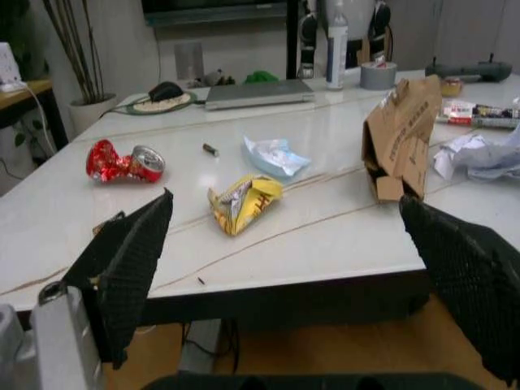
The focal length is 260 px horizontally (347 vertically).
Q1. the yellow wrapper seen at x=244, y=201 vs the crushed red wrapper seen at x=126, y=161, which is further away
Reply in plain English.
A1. The crushed red wrapper, it's more distant.

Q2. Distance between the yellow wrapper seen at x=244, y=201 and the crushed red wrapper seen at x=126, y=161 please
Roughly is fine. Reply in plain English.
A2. About 0.24 meters apart.

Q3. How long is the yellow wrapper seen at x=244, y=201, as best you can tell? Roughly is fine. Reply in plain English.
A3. 0.10 meters.

